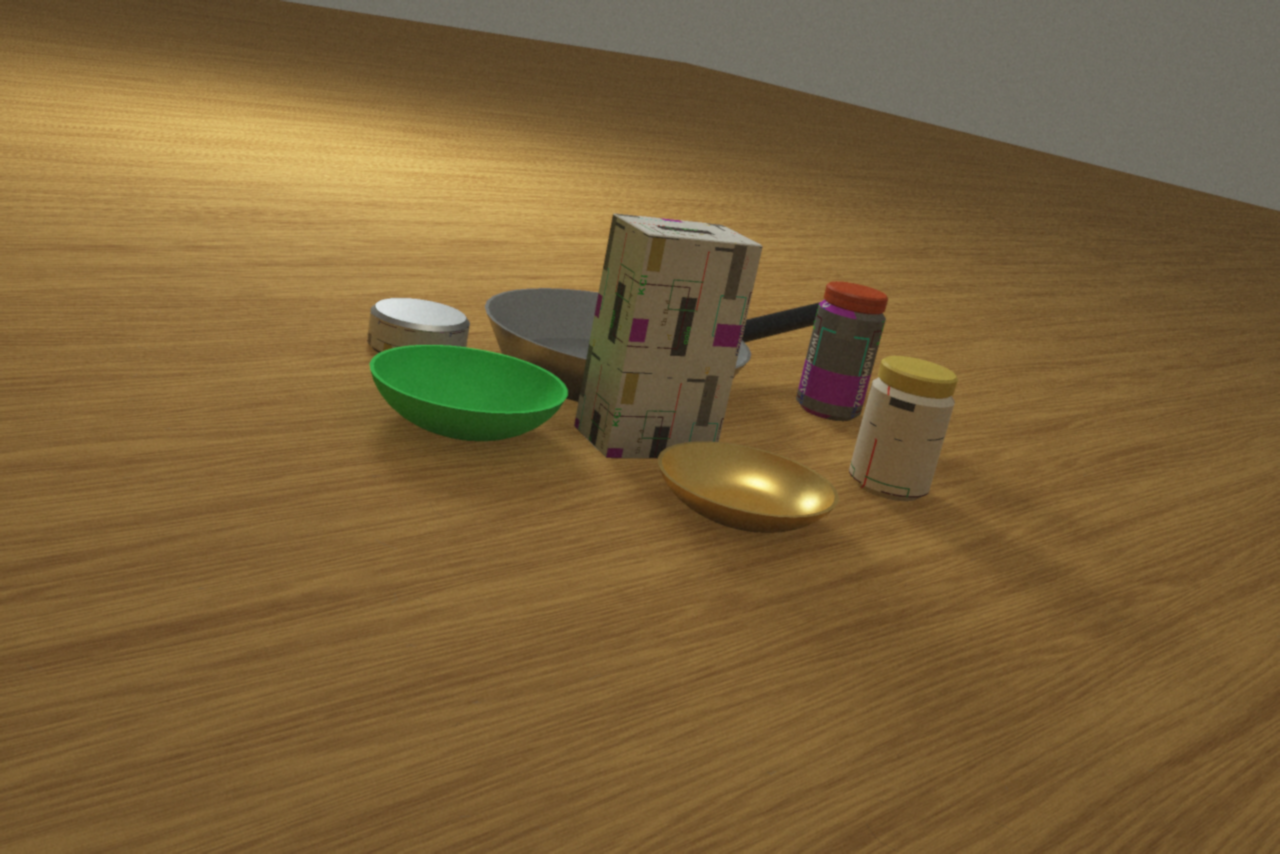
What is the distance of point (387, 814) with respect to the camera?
49.5 centimetres

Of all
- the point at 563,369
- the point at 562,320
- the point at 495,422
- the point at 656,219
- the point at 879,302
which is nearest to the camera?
the point at 495,422

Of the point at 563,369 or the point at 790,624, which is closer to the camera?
the point at 790,624

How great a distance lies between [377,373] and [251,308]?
253 mm

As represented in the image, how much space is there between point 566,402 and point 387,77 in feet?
7.84

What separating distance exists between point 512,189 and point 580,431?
106.3cm

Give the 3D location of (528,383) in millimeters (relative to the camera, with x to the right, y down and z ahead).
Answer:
(-87, -34, 964)

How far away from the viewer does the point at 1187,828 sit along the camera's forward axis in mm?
596

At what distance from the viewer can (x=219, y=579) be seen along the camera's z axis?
0.64 metres

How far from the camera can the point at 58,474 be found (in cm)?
72.1

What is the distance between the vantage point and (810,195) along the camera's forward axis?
2556mm

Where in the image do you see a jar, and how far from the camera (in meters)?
(903,428), 0.922 meters

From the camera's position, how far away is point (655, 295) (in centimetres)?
87.8

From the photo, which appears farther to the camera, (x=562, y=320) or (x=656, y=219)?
(x=562, y=320)

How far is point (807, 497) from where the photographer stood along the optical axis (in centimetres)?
87.8

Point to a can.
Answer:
(415, 324)

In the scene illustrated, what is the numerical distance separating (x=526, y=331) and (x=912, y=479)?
0.40 m

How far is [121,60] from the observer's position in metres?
2.49

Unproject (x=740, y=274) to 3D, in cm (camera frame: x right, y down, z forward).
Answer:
(7.4, -11.2, 90.2)
